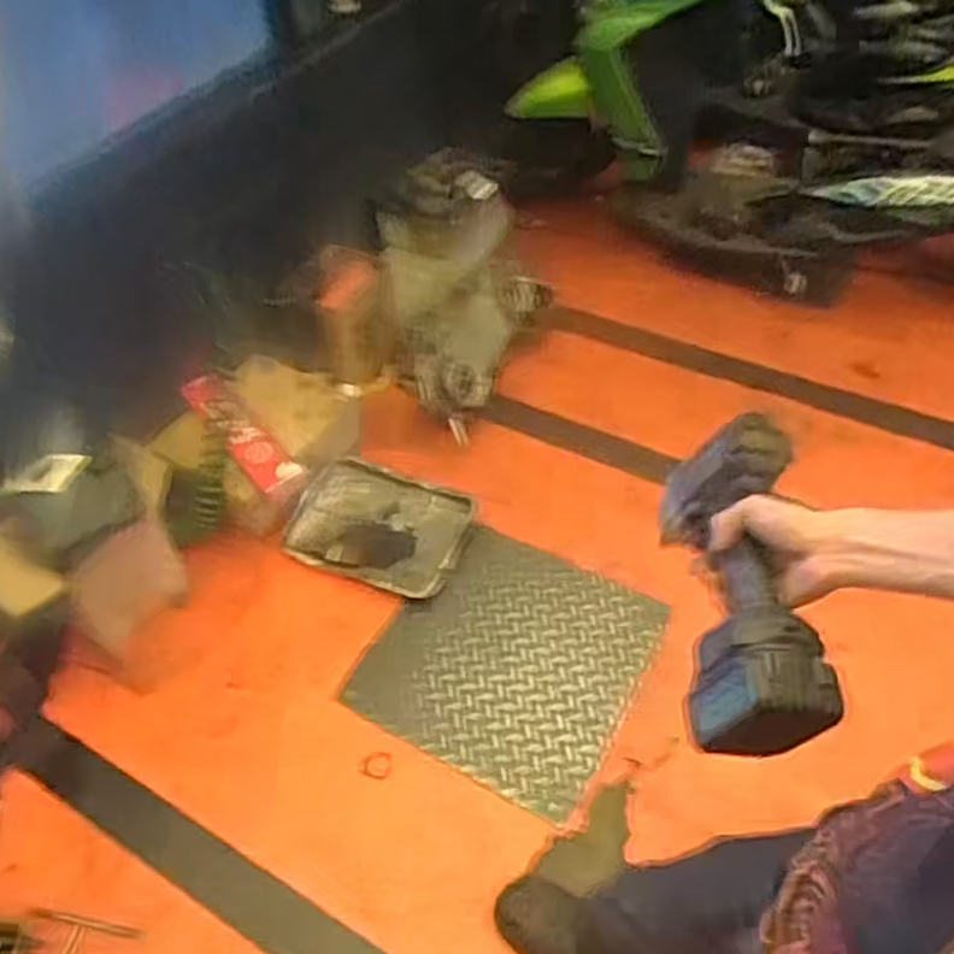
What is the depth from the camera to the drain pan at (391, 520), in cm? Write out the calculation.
Opposite edges: (299, 500), (459, 555)
Actual size across the line of sight ≈ 38.1 cm
Size in the image = √((459 − 299)² + (555 − 500)²) = 169 px
Focal length ≈ 840 px
Distance = focal length × actual size / size in the image = 840 × 38.1 / 169 = 189.4 cm
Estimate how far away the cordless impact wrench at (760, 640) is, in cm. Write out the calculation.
Opposite edges: (713, 434), (777, 755)
Actual size across the line of sight ≈ 27.4 cm
Size in the image = √((777 − 713)² + (755 − 434)²) = 327 px
Distance = focal length × actual size / size in the image = 840 × 27.4 / 327 = 70.4 cm
